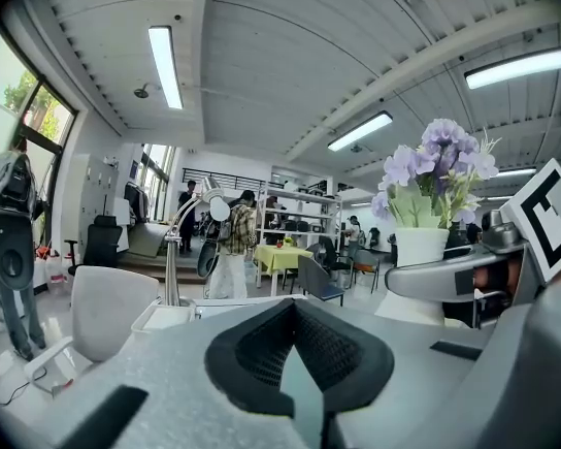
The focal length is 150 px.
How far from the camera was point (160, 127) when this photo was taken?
7.915ft

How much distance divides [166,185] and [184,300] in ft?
20.784

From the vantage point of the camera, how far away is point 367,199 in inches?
166.78

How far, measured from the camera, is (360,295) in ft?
8.024

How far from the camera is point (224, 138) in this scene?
9.691ft

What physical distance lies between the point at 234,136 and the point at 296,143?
1.277 m

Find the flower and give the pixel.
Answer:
[433, 184]

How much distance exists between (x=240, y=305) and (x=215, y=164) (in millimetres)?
5701

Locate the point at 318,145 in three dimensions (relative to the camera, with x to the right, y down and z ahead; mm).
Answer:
(752, -1630, 2909)

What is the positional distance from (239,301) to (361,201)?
476.6 cm

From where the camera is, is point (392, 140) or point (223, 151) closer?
point (392, 140)

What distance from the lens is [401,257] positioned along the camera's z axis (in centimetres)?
13.2

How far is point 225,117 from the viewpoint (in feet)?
7.411

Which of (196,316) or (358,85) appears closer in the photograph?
(196,316)

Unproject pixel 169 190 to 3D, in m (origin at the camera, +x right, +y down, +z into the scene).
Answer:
(-4.109, -1.243, 5.091)

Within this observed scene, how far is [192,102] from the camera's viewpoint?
186.6 cm

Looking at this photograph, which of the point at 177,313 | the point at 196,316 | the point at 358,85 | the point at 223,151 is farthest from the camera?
the point at 223,151

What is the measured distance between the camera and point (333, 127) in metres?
2.059
